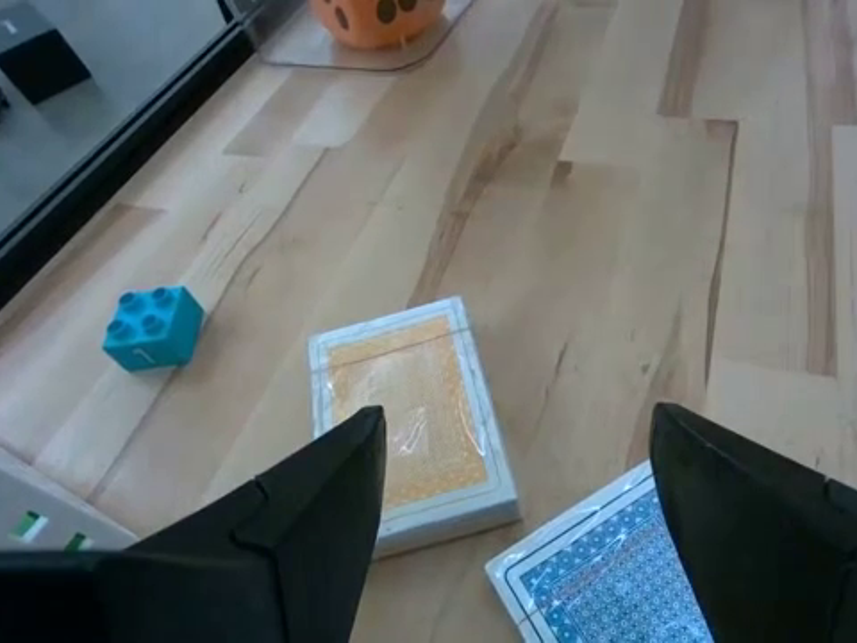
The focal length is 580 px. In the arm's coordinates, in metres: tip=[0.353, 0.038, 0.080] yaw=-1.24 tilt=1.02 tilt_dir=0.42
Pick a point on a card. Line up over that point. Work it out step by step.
Card: pixel (590, 579)
Going straight down, the gripper lands at: (548, 555)
Error right in the image ≈ 0.012 m
Error up in the image ≈ -0.007 m
Image right, in the arm's axes = (cos(yaw), sin(yaw)) = (cos(-1.24), sin(-1.24)) = (0.325, -0.946)
Image up, in the arm's axes = (-sin(yaw), cos(yaw)) = (0.946, 0.325)
Move = error right * image right + error up * image up = 0.012 * (0.325, -0.946) + (-0.007) * (0.946, 0.325) = (-0.003, -0.014) m
Target = tip + move = (0.353, 0.038) + (-0.003, -0.014) = (0.350, 0.024) m
Length of the move = sqrt((-0.003)^2 + (-0.014)^2) = 0.014 m
Lined up to begin with (within 0.02 m)? 0.014 < 0.02, so yes
